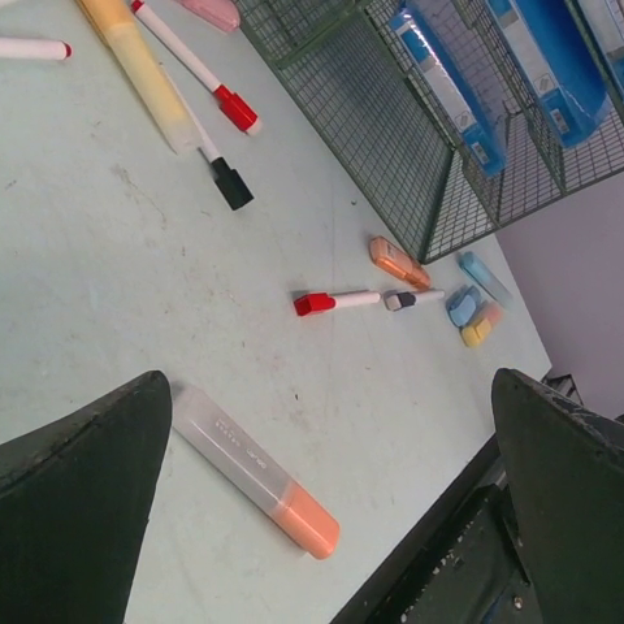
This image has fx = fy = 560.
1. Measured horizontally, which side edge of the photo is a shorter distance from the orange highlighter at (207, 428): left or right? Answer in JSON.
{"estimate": "left"}
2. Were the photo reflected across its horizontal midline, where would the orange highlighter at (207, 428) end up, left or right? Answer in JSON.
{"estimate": "left"}
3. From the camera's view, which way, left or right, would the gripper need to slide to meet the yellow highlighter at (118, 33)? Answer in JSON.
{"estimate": "left"}
